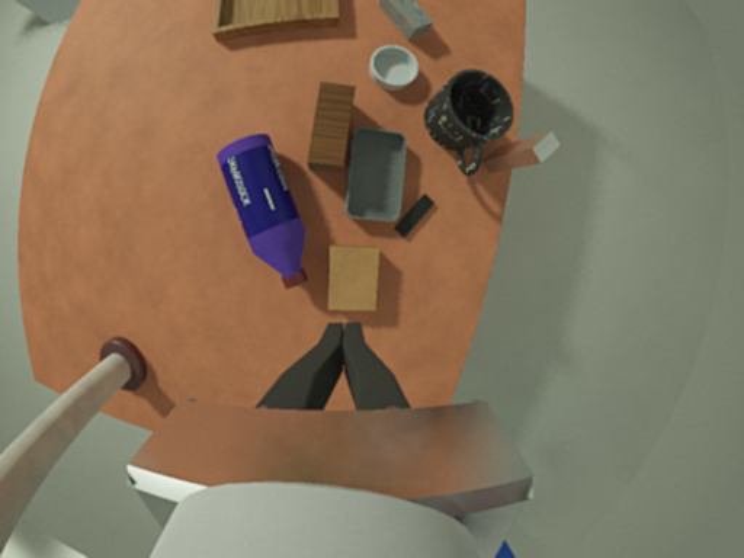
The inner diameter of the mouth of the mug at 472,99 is 81 mm.
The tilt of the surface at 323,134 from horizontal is 0°.
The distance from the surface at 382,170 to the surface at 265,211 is 160 mm.
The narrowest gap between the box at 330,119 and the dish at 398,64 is 42 mm.
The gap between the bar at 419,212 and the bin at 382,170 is 9 mm.
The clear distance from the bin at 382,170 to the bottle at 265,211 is 53 mm.
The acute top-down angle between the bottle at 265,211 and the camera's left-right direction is 70°.
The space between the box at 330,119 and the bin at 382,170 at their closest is 7 mm.
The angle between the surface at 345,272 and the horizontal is 0°.
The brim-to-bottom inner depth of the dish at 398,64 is 18 mm.
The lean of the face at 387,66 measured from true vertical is 90°.
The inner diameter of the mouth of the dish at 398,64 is 56 mm.
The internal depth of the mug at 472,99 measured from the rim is 74 mm.
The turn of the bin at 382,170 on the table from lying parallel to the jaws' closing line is 84°.
